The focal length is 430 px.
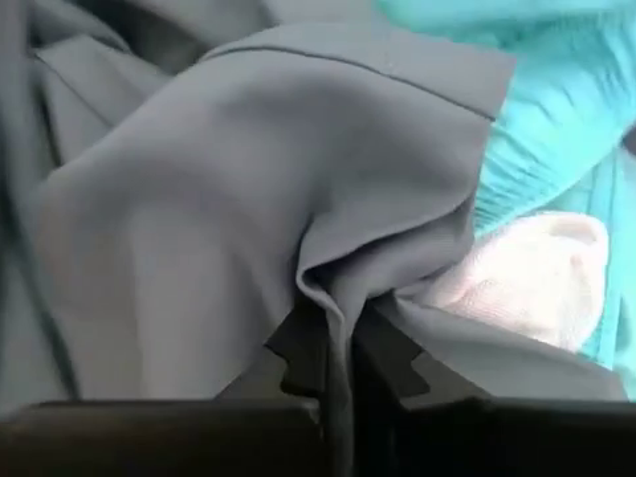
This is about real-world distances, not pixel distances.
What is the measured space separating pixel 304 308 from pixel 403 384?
0.04 metres

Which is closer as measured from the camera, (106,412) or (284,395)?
(106,412)

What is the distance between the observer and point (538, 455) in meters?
0.04

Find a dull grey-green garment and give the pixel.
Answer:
(178, 227)

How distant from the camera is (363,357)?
7.5 centimetres

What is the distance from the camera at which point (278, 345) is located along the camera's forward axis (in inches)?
2.96

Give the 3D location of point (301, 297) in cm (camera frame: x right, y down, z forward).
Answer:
(-0.4, 1.5, 10.8)

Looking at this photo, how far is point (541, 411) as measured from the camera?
3.6 centimetres

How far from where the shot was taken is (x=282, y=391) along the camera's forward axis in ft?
0.20

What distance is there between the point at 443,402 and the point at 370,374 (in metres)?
0.01

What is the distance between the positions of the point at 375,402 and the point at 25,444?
5.0 centimetres

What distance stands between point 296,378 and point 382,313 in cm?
3.9

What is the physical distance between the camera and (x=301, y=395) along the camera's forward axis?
60mm

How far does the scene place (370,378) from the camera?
72mm

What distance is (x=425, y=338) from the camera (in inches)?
3.98

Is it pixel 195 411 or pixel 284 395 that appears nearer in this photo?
pixel 195 411

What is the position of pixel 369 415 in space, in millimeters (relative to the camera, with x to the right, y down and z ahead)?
(8, 30, 72)
